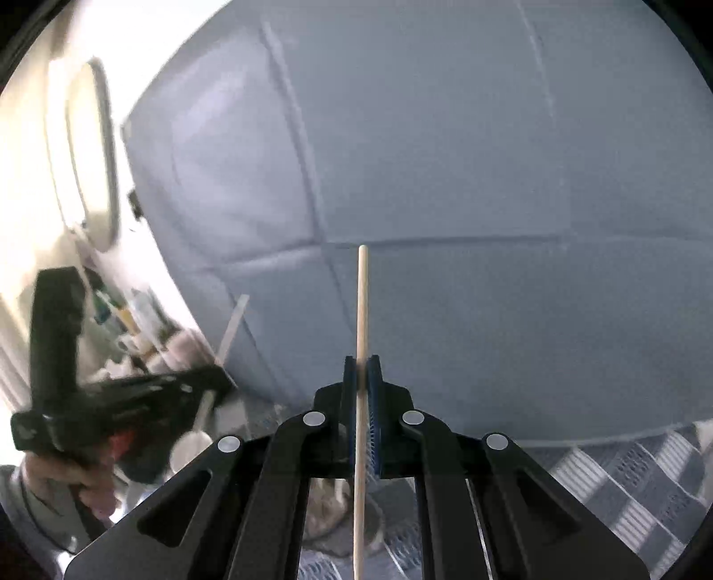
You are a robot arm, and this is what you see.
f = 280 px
Question: Can you tell how far the point at [188, 263] is from the camera in cm? Format: JSON
Answer: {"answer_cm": 38.1}

Question: Tell me the distance between the camera and the point at [217, 287]. (Unit: cm) Format: JSON
Answer: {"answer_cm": 37.8}

Question: What distance separates the point at [564, 238] from the camera in cm? Format: JSON
Answer: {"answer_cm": 15.7}

Question: which one closer to camera, the point at [344, 158] or the point at [429, 355]? Format: JSON
Answer: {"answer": "point at [344, 158]"}

Question: What's the depth of the point at [567, 245] in this frame in cm? Format: JSON
Answer: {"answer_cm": 15.9}

Question: Give the depth of the point at [400, 397] relative to the camera. (Unit: cm) Format: JSON
Answer: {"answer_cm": 9.5}

Question: How long would a straight line from the point at [344, 158] to the point at [188, 263] be in cm? Format: JSON
Answer: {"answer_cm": 32.3}

